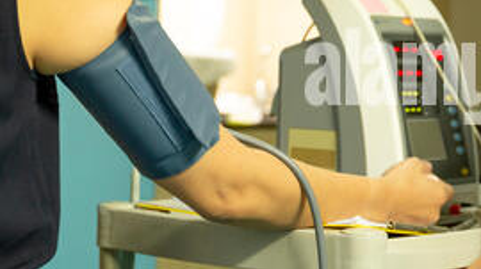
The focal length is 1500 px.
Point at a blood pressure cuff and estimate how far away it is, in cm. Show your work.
Location: (148, 98)
Opposite edges: (114, 43), (189, 166)
Apparent size = sqrt((189 - 114)^2 + (166 - 43)^2) = 144 px
Physical size ≈ 14.6 cm
Depth = focal length * physical size / apparent size = 1500 * 14.6 / 144 = 152.1 cm
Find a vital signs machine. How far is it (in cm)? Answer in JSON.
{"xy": [378, 89], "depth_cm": 200.3}
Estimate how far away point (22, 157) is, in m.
1.467
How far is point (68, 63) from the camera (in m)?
1.460
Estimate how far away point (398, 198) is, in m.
1.842
